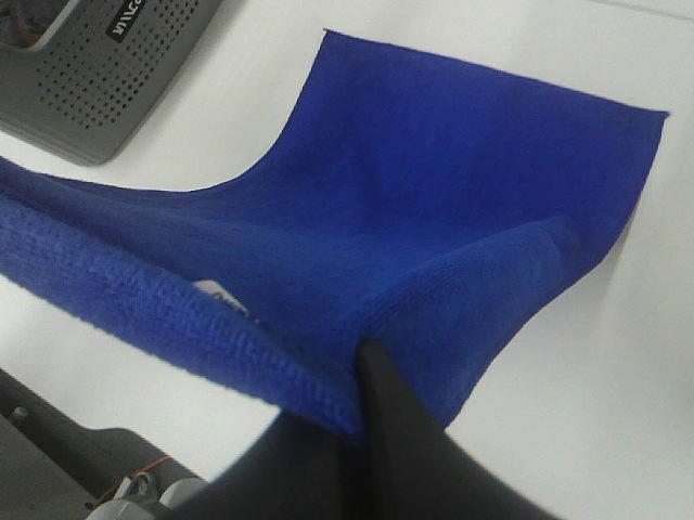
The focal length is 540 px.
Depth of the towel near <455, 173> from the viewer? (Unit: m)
Roughly 0.482 meters.

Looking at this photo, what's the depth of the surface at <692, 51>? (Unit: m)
Estimated at 0.468 meters.

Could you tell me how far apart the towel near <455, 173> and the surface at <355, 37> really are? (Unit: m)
0.189 meters or so.

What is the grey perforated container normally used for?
Holding or storing things

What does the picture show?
A dark gripper holds a blue cloth over a white surface, with part of a grey perforated basket in the top left corner.

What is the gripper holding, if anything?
It is holding a blue cloth.

